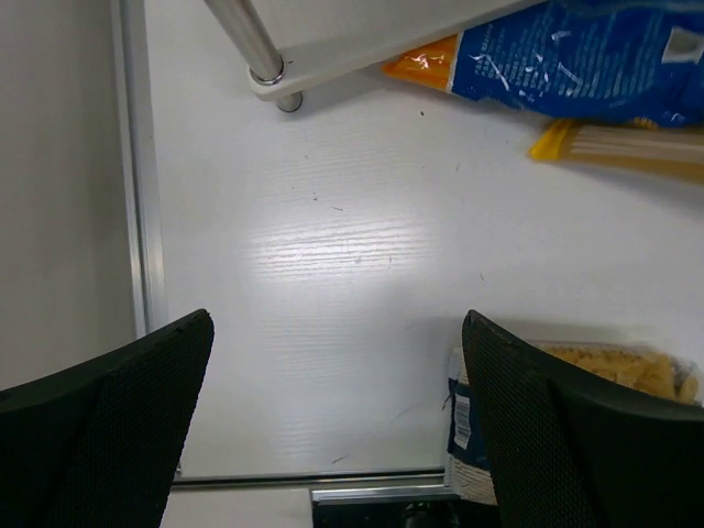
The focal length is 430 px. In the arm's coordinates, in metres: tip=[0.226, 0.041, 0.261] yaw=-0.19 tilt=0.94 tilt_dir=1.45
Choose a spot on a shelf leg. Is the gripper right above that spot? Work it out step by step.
Shelf leg: pixel (238, 17)
Going straight down, the gripper lands at: (373, 299)
Error right in the picture ≈ -0.076 m
Error up in the picture ≈ 0.177 m
Picture right, in the arm's axes = (cos(yaw), sin(yaw)) = (cos(-0.19), sin(-0.19)) = (0.982, -0.189)
Picture up, in the arm's axes = (-sin(yaw), cos(yaw)) = (0.189, 0.982)
Move = error right · picture right + error up · picture up = -0.076 · (0.982, -0.189) + 0.177 · (0.189, 0.982) = (-0.041, 0.188) m
New position = tip + move = (0.226, 0.041) + (-0.041, 0.188) = (0.185, 0.229) m
Length of the move = √((-0.041)² + 0.188²) = 0.192 m
Lined up (within 0.02 m)? 0.192 ≥ 0.02, so no
